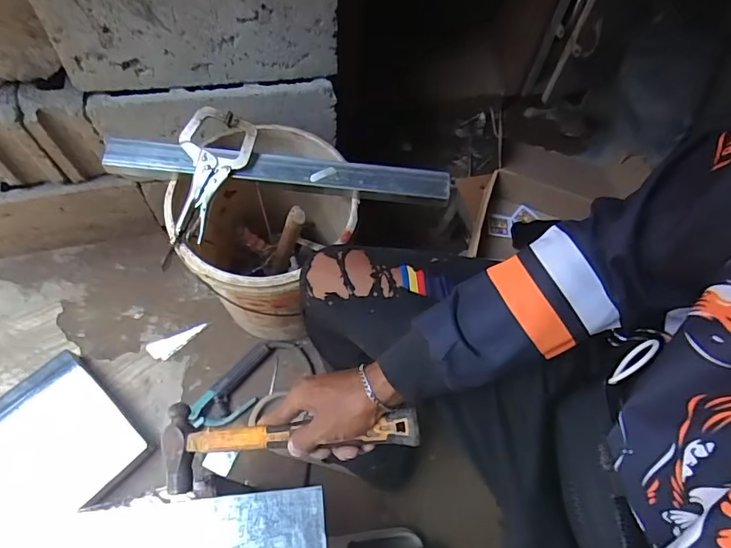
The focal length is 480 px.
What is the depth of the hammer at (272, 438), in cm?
50.1
